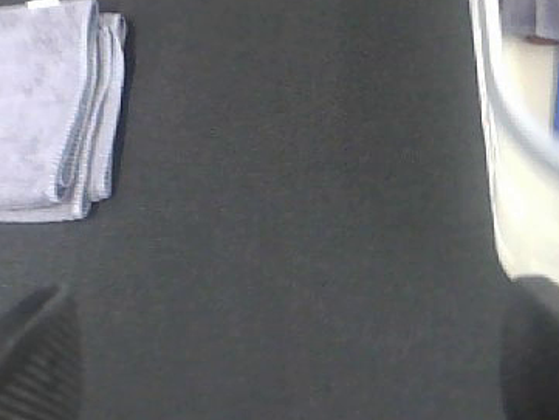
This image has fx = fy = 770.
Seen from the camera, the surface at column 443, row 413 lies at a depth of 42.5 centimeters.
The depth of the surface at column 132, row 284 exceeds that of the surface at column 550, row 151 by 23.3 centimeters.
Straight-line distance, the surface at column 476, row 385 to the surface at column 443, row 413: 2.3 centimeters.
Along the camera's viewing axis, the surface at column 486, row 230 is 45.3 centimeters out.
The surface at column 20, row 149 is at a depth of 50.5 centimeters.
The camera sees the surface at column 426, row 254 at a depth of 45.5 centimeters.
